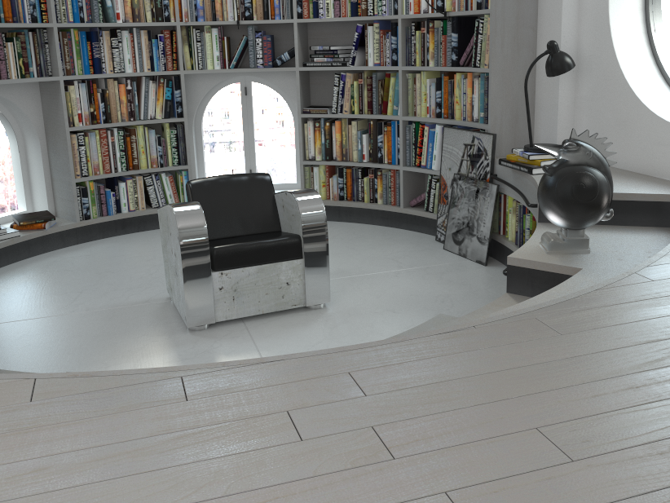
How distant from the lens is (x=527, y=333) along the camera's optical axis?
6.54 feet

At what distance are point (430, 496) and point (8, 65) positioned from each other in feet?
15.9

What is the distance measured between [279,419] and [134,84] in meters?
4.69

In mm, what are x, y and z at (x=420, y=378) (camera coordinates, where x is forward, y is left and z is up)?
(1758, -208, -306)

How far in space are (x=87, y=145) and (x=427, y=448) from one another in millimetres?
4799

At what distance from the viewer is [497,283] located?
447cm

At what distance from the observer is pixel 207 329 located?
392cm

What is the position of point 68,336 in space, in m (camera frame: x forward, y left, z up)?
(3.91, 1.41, -0.45)

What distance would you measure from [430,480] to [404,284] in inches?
125

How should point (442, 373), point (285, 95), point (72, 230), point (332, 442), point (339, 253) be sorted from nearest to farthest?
point (332, 442) < point (442, 373) < point (339, 253) < point (72, 230) < point (285, 95)

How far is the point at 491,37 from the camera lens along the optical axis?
4617 mm

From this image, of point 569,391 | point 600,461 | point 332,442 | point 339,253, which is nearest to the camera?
point 600,461

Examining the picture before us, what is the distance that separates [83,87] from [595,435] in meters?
4.95

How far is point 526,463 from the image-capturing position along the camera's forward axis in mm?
1403

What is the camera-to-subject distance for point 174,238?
3899 mm

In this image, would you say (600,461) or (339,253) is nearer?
(600,461)

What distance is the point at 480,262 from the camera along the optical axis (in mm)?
4840

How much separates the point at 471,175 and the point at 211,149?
86.0 ft

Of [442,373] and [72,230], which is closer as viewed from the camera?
[442,373]

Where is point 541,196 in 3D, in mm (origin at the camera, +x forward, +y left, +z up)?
(3226, -932, 250)

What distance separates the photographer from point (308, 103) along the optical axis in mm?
6125

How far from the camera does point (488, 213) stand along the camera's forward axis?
15.6 ft

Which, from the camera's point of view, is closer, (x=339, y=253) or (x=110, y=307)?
(x=110, y=307)
